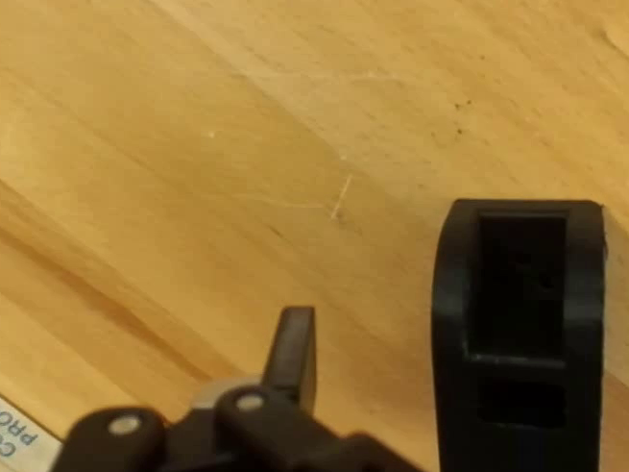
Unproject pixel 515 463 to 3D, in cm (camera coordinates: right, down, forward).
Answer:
(5.7, 6.4, 19.5)

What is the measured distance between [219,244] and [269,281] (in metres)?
0.022

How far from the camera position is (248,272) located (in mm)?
258

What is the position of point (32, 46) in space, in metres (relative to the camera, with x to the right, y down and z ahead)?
(-0.096, -0.065, 0.250)

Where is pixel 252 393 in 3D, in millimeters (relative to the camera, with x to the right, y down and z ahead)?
(-10, 26, 117)

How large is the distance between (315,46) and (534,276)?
0.095m

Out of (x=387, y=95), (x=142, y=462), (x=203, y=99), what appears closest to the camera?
(x=142, y=462)

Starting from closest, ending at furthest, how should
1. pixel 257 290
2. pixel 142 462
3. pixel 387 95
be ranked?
pixel 142 462 < pixel 387 95 < pixel 257 290

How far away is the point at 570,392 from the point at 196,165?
5.61 inches

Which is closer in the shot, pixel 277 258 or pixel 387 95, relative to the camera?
pixel 387 95

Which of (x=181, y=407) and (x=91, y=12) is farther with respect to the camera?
(x=181, y=407)

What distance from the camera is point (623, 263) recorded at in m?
0.209

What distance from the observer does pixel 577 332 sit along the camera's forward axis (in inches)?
6.95

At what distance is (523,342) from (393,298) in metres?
0.063

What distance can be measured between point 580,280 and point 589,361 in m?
0.021

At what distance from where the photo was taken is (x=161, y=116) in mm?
244

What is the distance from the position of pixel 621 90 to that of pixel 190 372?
19.1 cm

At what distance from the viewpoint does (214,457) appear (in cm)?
11.2

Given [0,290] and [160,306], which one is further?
[0,290]

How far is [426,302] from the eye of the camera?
0.237 meters

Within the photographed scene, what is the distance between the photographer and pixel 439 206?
222mm

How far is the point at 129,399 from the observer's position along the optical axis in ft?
1.001

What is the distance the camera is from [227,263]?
10.22 inches
